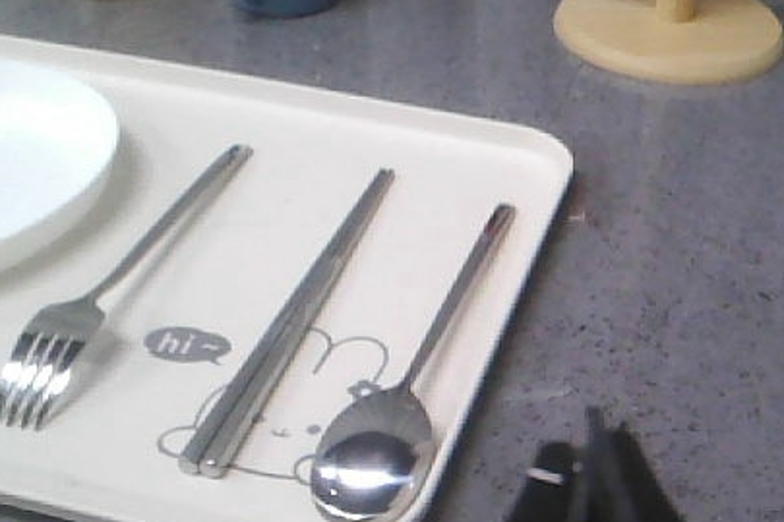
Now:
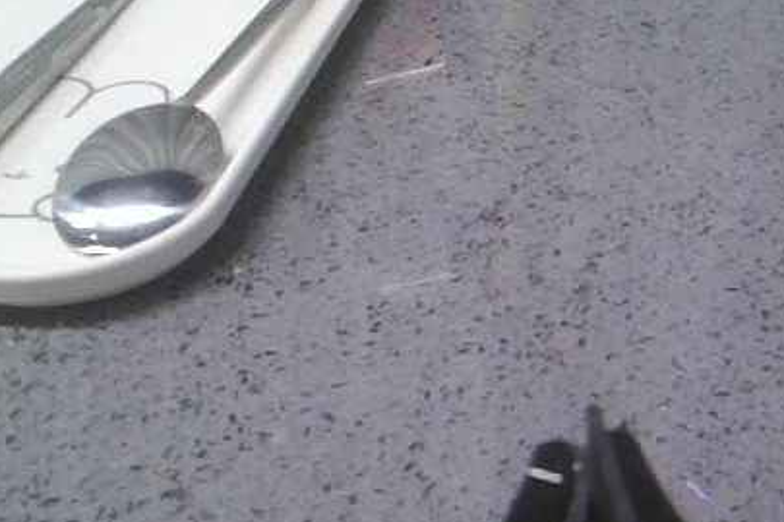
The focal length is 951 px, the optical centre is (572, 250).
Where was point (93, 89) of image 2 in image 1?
[332, 343]
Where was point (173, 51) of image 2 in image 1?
[388, 303]
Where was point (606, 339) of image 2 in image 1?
out of view
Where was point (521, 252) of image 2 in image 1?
out of view
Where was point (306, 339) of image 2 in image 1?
out of view
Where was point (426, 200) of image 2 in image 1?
hidden
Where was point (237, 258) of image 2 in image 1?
out of view
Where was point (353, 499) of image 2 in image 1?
out of view
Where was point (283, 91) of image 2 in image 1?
[474, 380]
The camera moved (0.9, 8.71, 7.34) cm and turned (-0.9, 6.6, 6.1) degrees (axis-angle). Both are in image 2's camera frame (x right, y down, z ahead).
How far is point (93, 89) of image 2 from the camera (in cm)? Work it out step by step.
Same point in image 1: (332, 343)
Lens distortion: small
Corrected for the turn = (332, 343) rotated by (0.9, -6.6, -6.1) degrees = (223, 363)
Parallax in y = 363 - 89 = 274 px
Pixels from centre = 363 - 250 = 113 px
Depth = (focal length * move down - pixels from centre * move ahead) / parallax = (951 * 8.71 - 113 * 7.34) / 274 = (8283.21 - 829.42) / 274 = 7453.79 / 274 = 27.2 cm
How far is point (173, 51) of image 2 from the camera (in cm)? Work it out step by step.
Same point in image 1: (388, 303)
Lens distortion: small
Corrected for the turn = (388, 303) rotated by (0.9, -6.6, -6.1) degrees = (278, 315)
Parallax in y = 315 - 51 = 264 px
Pixels from centre = 315 - 250 = 65 px
Depth = (focal length * move down - pixels from centre * move ahead) / parallax = (951 * 8.71 - 65 * 7.34) / 264 = (8283.21 - 477.1) / 264 = 7806.11 / 264 = 29.6 cm
